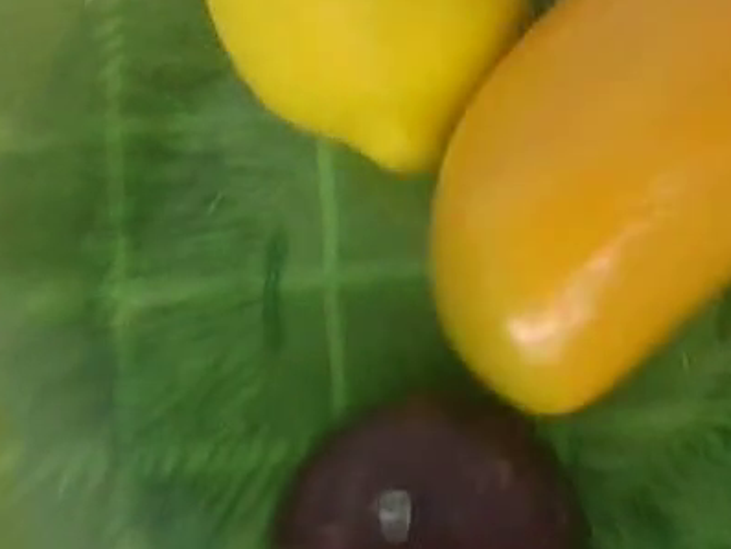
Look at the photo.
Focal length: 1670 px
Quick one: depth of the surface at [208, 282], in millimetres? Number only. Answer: 380
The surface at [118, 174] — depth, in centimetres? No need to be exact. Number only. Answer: 39
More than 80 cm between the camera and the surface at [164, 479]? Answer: no
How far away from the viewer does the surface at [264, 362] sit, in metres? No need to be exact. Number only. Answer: 0.37
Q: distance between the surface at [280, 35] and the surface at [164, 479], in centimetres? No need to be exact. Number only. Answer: 11
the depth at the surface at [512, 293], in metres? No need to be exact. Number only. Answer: 0.30
